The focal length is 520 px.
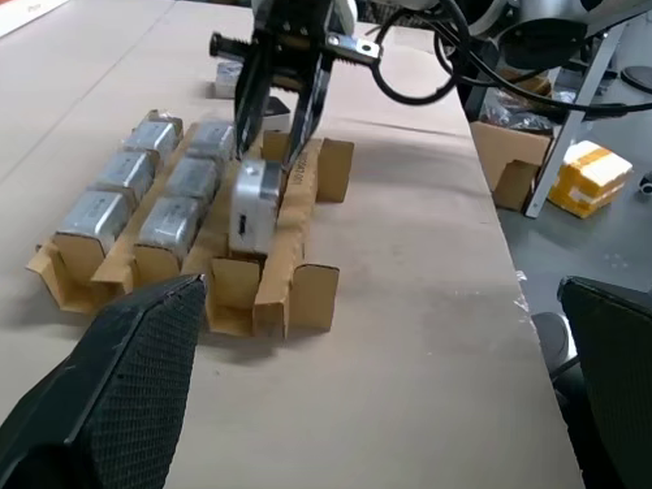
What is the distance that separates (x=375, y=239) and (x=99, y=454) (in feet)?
1.057

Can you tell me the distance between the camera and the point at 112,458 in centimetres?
6.3

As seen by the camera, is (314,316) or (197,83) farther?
(197,83)

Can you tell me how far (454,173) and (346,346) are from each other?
0.756 ft

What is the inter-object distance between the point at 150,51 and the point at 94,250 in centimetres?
39.7

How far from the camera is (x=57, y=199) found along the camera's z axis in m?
0.375

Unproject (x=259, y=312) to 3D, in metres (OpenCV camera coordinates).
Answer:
(-0.035, 0.037, 0.272)

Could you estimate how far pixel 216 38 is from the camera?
0.318m

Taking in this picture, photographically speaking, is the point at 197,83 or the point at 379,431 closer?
the point at 379,431

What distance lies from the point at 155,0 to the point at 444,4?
0.540m

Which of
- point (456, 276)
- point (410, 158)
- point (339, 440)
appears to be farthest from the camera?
point (410, 158)

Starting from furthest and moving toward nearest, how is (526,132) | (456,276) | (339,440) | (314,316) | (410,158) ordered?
(526,132), (410,158), (456,276), (314,316), (339,440)

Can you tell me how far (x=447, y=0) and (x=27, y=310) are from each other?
32.0 cm

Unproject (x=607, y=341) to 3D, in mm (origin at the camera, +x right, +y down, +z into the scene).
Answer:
(48, 17, 86)

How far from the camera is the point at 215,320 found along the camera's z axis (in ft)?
0.959

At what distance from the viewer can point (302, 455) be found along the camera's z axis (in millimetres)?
241

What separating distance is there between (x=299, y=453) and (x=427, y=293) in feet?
0.466

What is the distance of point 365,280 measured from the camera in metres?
0.341

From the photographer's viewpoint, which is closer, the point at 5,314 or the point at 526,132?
the point at 5,314

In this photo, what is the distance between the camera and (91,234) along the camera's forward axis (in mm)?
278

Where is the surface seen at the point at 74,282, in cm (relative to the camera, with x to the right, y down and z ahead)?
(-14.6, 2.3, 29.7)

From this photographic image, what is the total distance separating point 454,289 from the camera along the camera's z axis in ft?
1.131

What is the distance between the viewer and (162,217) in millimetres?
290
